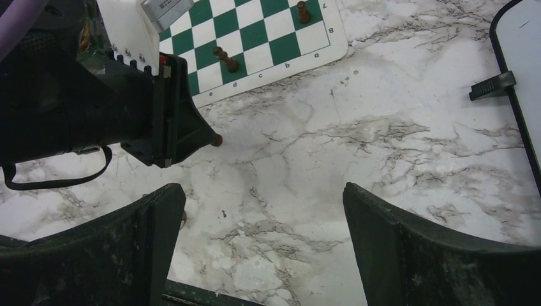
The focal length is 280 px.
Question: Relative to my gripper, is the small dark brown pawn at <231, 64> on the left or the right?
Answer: Left.

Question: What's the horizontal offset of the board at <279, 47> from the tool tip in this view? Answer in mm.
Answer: 15 mm right.

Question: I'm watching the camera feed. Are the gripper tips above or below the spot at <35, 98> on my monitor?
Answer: Below.

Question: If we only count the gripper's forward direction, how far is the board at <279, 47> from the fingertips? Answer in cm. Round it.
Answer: ~25 cm.

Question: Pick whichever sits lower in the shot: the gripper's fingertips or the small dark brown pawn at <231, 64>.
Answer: The gripper's fingertips.

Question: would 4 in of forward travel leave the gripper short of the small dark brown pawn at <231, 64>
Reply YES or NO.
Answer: YES.

